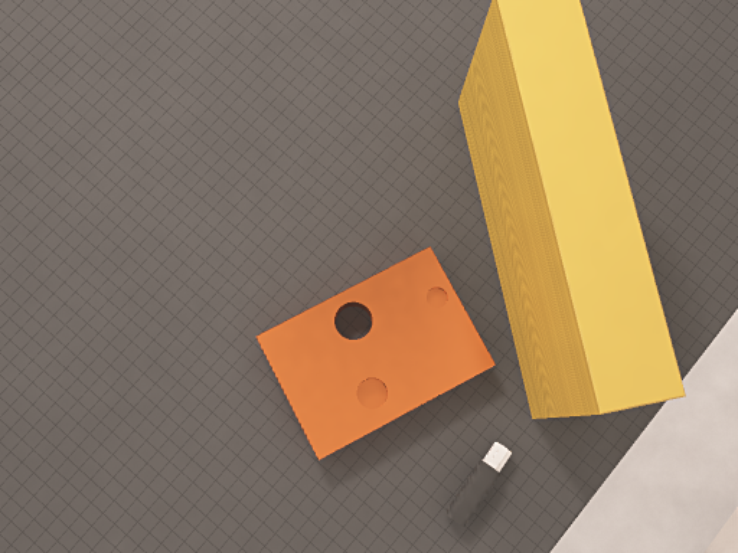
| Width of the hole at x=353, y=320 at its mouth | 24 mm |
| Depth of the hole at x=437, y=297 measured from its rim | 4 mm |
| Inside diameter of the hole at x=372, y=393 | 19 mm |
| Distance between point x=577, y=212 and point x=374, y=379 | 186 mm |
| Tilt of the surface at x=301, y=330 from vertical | 90° |
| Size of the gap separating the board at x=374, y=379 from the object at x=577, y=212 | 19 mm |
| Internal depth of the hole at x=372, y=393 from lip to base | 10 mm |
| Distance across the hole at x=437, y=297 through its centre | 14 mm |
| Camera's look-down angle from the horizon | 79° |
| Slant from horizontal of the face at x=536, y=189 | 89° |
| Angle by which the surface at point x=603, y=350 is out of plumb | 90° |
